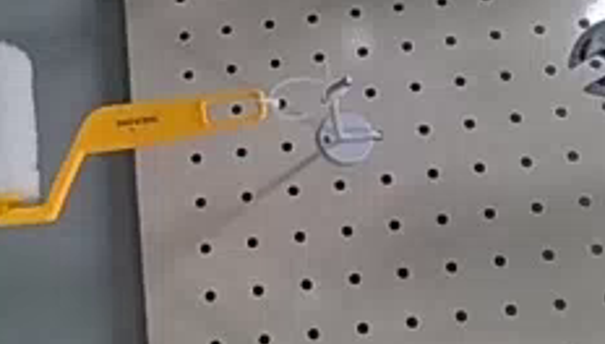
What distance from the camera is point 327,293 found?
13.43 inches

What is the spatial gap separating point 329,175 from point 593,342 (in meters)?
0.179

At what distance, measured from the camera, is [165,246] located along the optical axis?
0.343 meters

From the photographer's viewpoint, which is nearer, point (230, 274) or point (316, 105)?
point (230, 274)

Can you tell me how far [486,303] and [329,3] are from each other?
0.216 meters

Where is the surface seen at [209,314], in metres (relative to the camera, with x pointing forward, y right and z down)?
(0.334, -0.056, 0.086)

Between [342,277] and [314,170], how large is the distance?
68 mm

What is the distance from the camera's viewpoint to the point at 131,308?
361 mm

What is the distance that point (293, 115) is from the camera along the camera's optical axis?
0.369 metres

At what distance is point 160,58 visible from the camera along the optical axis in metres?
0.375

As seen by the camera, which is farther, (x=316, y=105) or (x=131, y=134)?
(x=316, y=105)

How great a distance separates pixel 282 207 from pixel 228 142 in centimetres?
5.5

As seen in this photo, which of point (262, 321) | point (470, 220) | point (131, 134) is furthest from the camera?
point (470, 220)

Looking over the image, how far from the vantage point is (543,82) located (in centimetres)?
38.5

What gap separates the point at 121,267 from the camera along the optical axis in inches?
14.47

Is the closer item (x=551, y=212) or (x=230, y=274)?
(x=230, y=274)

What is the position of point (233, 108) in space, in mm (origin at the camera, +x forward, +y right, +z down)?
(370, -46, -42)

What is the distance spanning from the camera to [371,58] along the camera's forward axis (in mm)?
382

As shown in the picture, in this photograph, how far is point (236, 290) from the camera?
1.109 ft

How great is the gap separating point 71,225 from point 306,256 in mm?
164

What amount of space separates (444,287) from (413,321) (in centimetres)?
2.7

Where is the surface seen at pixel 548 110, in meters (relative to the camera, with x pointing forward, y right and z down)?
(0.380, 0.154, -0.039)

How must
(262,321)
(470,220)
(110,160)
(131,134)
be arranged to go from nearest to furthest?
(131,134) < (262,321) < (470,220) < (110,160)
